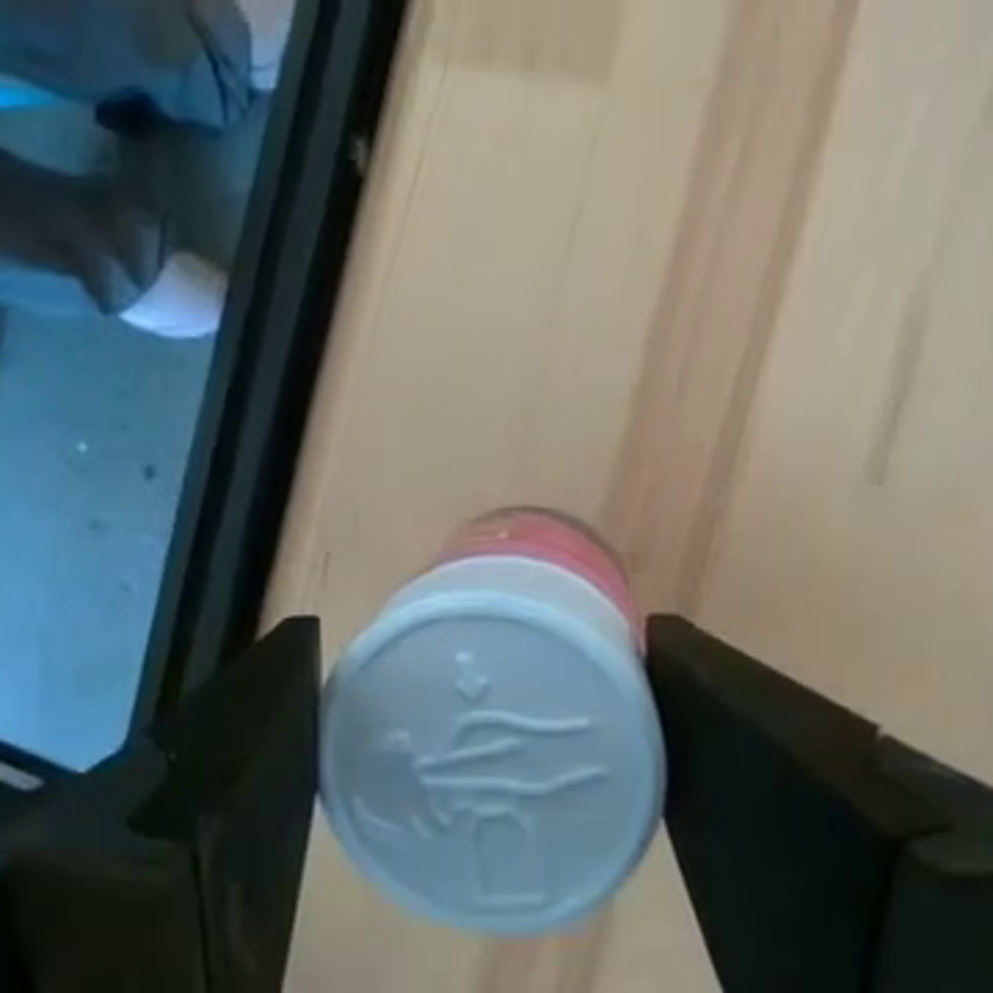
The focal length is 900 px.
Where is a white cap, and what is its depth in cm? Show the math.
Position in the image: (492, 721)
Opposite edges: (439, 587), (541, 931)
Apparent span = √((541 - 439)² + (931 - 587)²) = 359 px
Actual span ≈ 3.6 cm
Distance = focal length · actual span / apparent span = 900 · 3.6 / 359 = 9.0 cm
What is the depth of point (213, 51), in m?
1.061
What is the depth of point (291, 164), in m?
0.221
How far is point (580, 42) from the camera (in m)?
0.202
